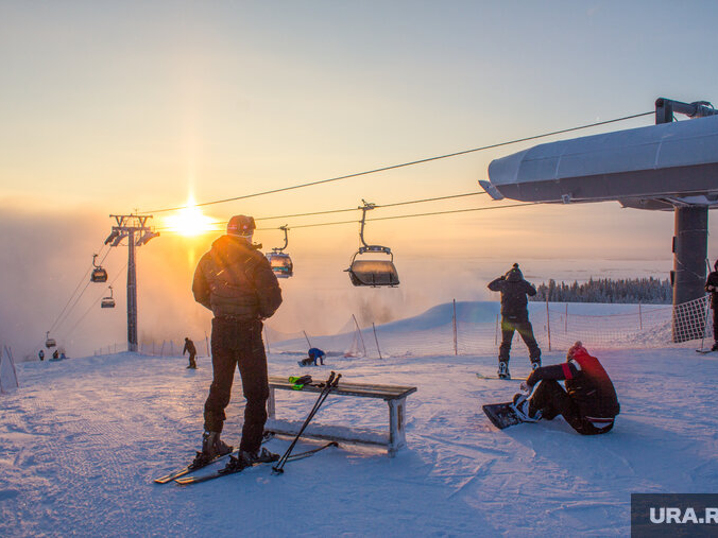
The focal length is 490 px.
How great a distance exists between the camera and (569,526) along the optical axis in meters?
3.56

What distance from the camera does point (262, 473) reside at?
4.57 metres

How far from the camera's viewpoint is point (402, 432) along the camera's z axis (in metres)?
5.14

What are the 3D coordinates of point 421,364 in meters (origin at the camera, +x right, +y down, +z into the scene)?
(1.62, 2.50, 12.91)

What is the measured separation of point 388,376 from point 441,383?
1.82 m

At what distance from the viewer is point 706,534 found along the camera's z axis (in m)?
3.51

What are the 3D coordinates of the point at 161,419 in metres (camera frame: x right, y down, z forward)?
(-2.71, 2.08, 6.74)

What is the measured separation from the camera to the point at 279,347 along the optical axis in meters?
34.4

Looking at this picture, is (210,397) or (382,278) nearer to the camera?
(210,397)

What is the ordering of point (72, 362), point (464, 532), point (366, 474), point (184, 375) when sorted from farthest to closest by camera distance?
1. point (72, 362)
2. point (184, 375)
3. point (366, 474)
4. point (464, 532)

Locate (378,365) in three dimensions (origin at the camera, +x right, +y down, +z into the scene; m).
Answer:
(0.53, 2.63, 13.38)

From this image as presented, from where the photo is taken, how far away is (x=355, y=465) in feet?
15.7

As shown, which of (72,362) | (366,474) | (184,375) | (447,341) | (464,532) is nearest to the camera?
(464,532)

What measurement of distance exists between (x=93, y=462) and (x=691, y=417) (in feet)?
23.4

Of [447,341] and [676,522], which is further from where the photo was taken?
[447,341]

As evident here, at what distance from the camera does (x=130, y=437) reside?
5.84 m

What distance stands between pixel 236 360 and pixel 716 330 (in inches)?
491

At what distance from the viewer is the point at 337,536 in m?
3.41

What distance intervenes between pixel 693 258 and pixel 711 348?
358cm

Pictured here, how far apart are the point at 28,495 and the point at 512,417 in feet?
16.7

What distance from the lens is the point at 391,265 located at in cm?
1269

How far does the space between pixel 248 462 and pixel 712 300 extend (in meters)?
11.8
